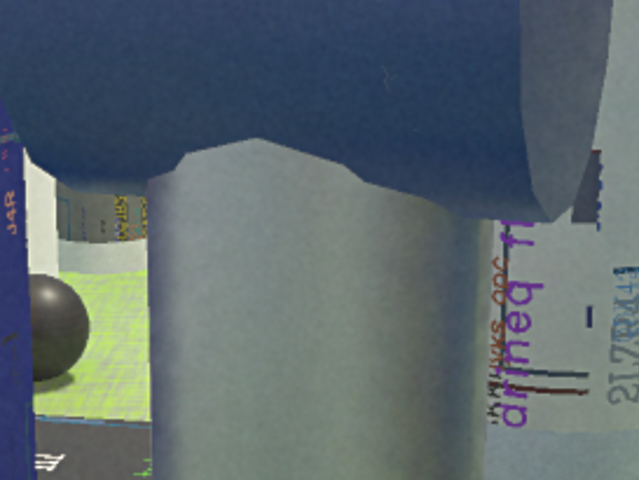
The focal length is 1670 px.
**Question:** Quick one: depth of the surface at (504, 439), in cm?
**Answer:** 44.0 centimetres

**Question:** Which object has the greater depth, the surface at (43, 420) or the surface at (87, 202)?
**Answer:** the surface at (87, 202)

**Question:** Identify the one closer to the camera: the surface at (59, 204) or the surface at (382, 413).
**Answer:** the surface at (382, 413)

